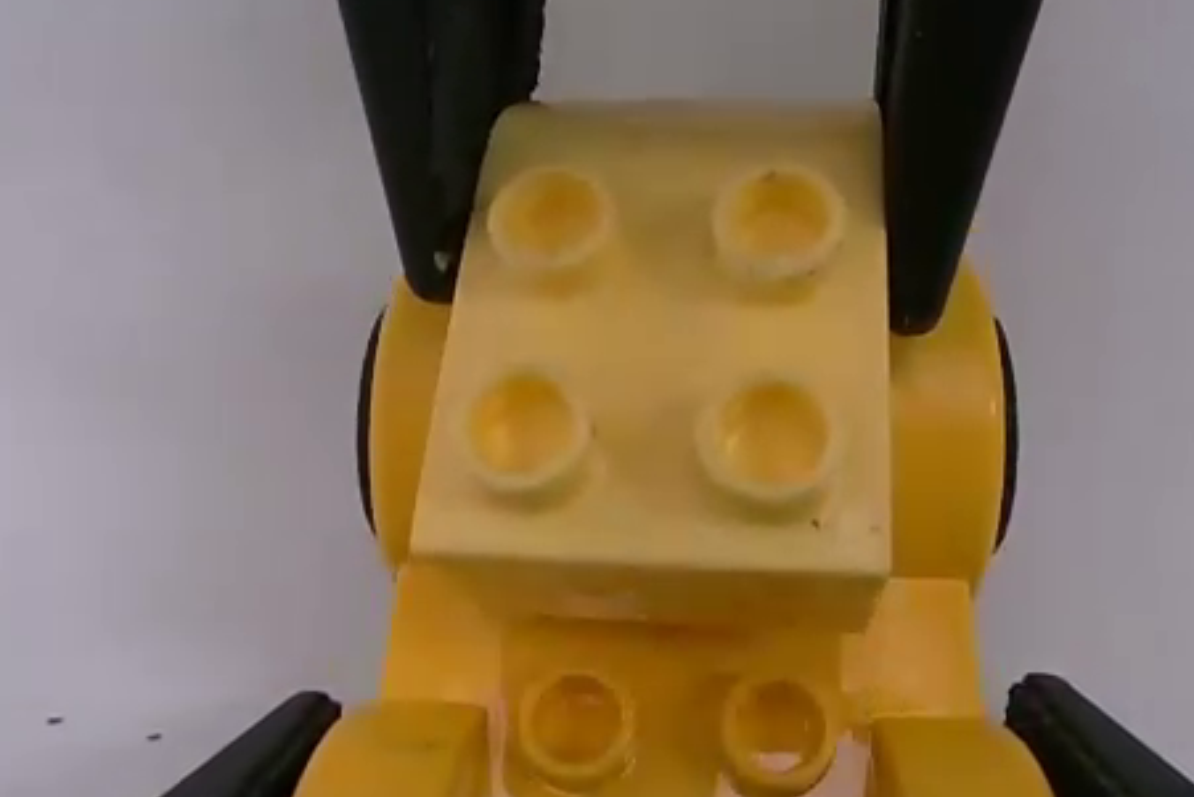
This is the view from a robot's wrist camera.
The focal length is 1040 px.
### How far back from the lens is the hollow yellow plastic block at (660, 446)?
Roughly 7.6 centimetres.

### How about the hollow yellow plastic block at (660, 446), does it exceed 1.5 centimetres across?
Yes.

